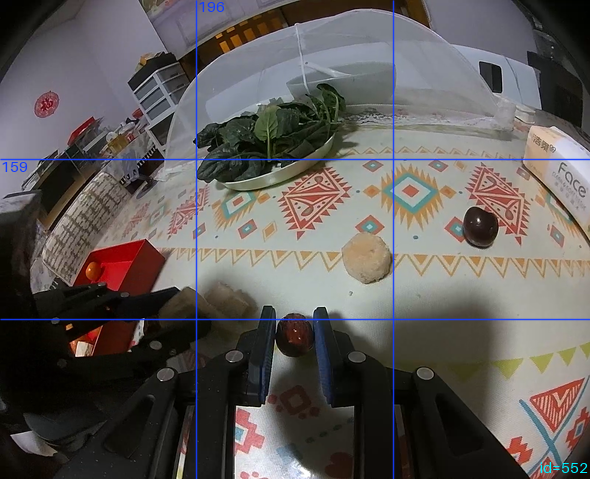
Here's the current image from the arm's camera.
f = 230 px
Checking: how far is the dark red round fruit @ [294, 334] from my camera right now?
11.2 cm
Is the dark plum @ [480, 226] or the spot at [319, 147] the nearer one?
The dark plum @ [480, 226]
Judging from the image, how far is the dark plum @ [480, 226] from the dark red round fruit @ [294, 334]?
13.6 cm
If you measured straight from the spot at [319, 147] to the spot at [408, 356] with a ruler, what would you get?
21.2 cm
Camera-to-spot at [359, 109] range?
25.6 cm
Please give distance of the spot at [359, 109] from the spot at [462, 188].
18.4 cm
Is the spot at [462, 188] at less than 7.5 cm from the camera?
No
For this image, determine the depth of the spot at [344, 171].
22.1 cm
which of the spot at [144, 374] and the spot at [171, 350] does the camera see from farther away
The spot at [171, 350]
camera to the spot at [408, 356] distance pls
10.2 cm
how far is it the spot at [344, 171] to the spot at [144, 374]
23.8 cm
